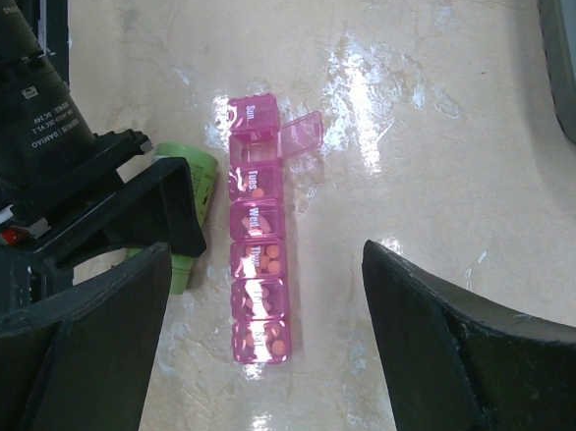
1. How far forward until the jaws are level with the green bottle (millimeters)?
130 millimeters
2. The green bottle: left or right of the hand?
left
